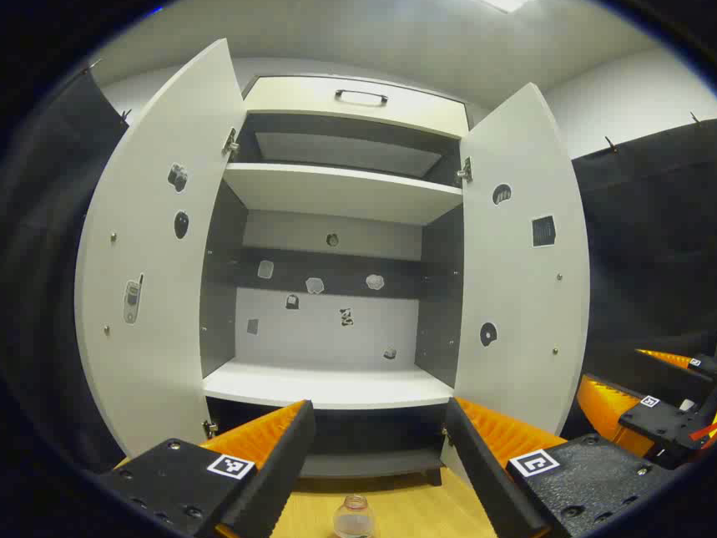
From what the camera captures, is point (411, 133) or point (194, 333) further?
point (411, 133)

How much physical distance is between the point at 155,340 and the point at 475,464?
33.3cm

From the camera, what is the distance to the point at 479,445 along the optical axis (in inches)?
3.16

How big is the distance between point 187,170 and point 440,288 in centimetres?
55.8

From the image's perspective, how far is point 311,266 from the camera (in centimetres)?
69.1

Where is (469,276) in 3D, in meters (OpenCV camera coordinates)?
(0.192, 0.015, 0.434)

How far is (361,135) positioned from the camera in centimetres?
54.4

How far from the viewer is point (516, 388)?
275mm

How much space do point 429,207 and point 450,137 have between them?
0.628 ft

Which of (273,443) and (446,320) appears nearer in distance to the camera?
(273,443)

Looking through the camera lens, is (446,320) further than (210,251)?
Yes

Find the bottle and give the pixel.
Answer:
[353,526]

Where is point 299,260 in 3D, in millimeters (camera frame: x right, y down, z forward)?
(-156, -26, 689)

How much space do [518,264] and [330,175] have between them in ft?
1.184

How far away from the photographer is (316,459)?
41.7cm

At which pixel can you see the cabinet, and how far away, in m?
(335, 386), 0.489 m

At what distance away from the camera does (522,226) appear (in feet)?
1.012

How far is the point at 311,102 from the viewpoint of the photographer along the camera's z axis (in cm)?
45.0

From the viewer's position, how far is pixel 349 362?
0.671 meters
